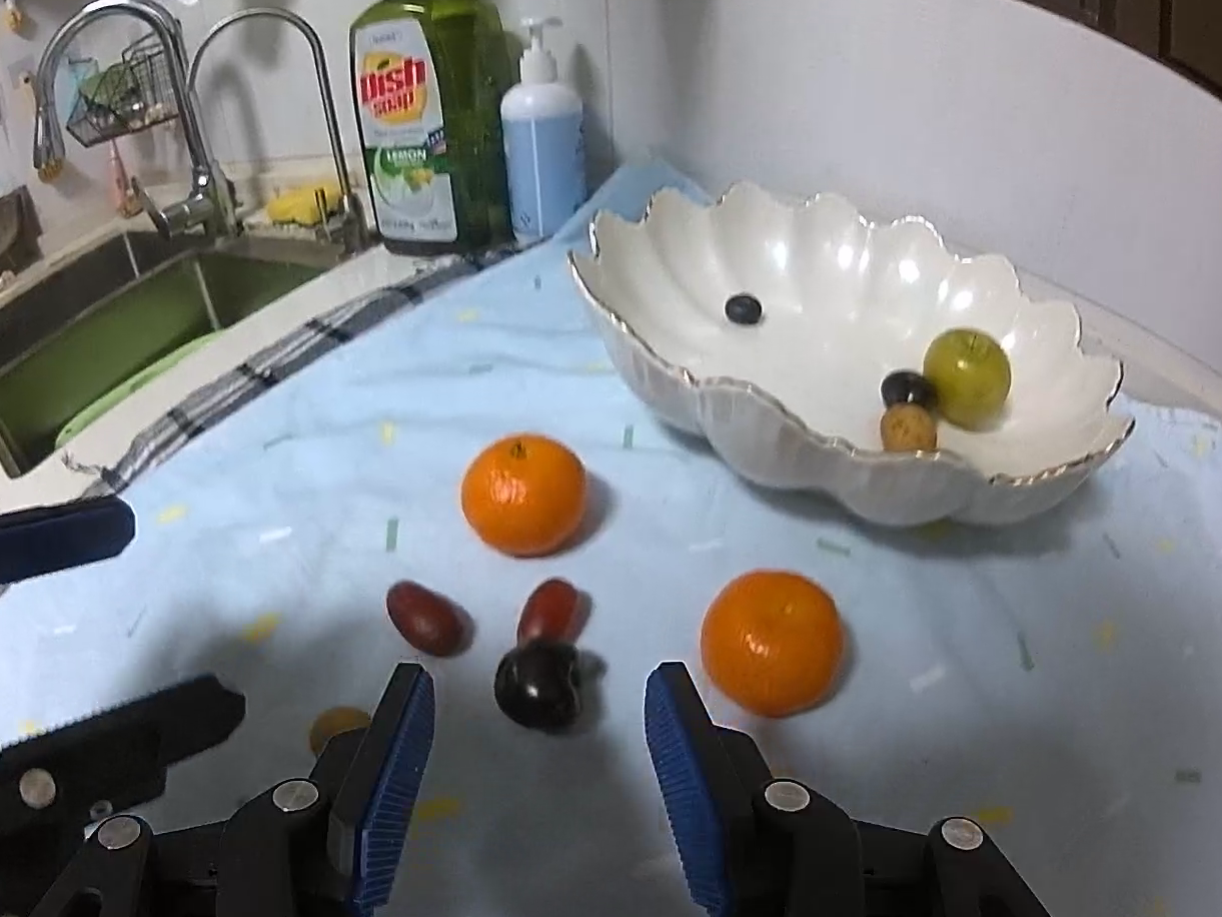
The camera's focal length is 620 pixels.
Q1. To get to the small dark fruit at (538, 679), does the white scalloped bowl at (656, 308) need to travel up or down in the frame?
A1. Down.

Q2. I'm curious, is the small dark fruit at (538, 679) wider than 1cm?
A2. Yes.

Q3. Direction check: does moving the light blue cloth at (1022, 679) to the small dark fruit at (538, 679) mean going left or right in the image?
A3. Left.

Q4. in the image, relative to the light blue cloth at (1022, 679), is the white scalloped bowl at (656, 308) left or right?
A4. Left.

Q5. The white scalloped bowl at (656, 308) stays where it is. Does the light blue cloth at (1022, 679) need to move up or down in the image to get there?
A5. Up.

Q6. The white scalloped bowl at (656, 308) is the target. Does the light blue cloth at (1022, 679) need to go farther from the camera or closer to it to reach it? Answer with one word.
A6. Farther.

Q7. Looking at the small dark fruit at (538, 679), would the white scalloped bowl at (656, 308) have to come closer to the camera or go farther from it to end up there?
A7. Closer.

